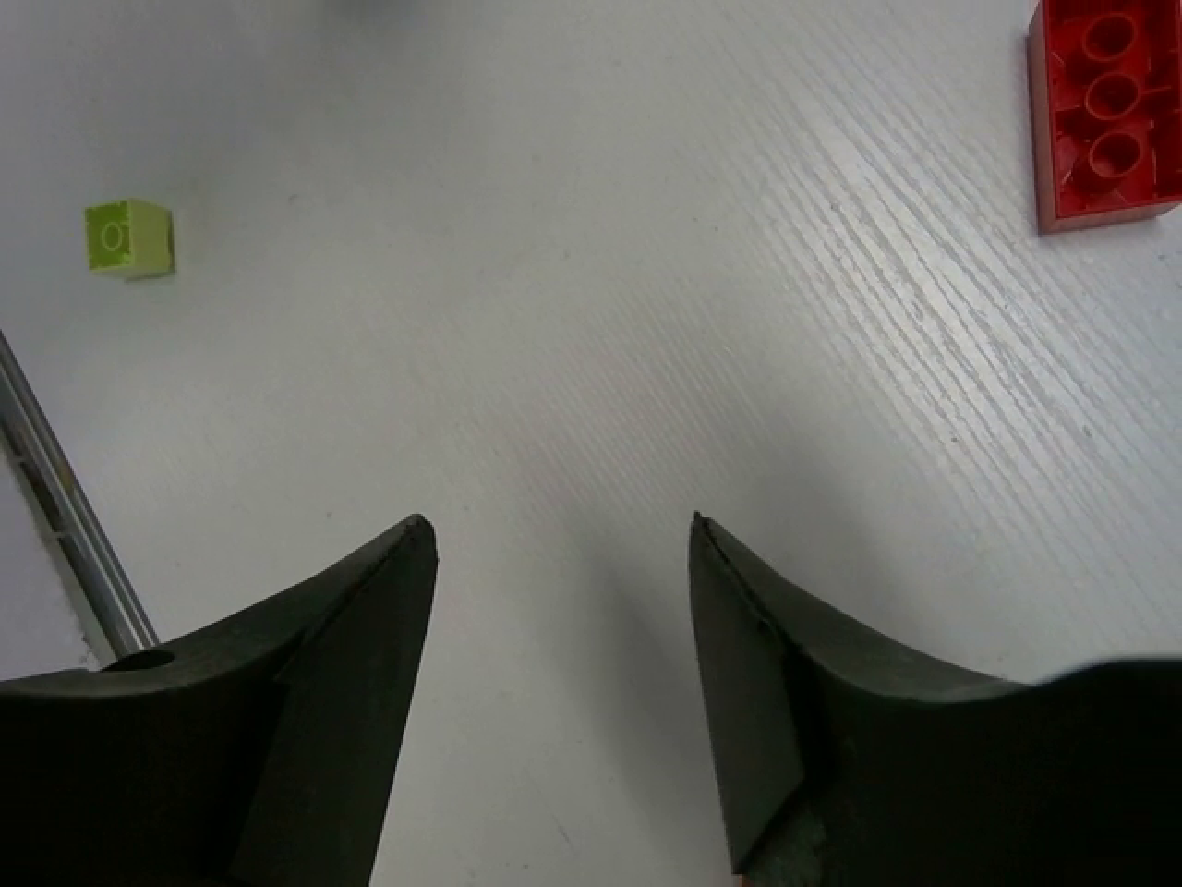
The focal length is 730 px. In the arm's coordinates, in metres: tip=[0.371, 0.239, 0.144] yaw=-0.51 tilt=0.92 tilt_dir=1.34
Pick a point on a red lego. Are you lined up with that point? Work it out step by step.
Red lego: pixel (1105, 56)
Where the gripper would land, going straight down: (690, 494)
Error right in the picture: about 0.124 m
Error up in the picture: about 0.130 m
Picture right, in the arm's axes = (cos(yaw), sin(yaw)) = (cos(-0.51), sin(-0.51)) = (0.873, -0.488)
Picture up, in the arm's axes = (-sin(yaw), cos(yaw)) = (0.488, 0.873)
Move = error right * picture right + error up * picture up = 0.124 * (0.873, -0.488) + 0.130 * (0.488, 0.873) = (0.172, 0.053) m
New position = tip + move = (0.371, 0.239) + (0.172, 0.053) = (0.543, 0.292) m
Length of the move = sqrt(0.172^2 + 0.053^2) = 0.180 m
Lined up (within 0.02 m)? 0.180 >= 0.02, so no
